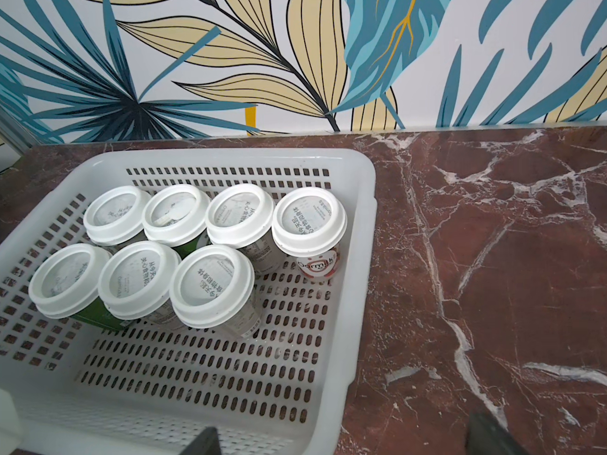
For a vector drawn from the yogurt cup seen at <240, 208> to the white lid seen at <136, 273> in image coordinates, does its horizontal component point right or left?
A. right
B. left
B
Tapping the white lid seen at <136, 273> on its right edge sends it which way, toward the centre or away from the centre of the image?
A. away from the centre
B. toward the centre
A
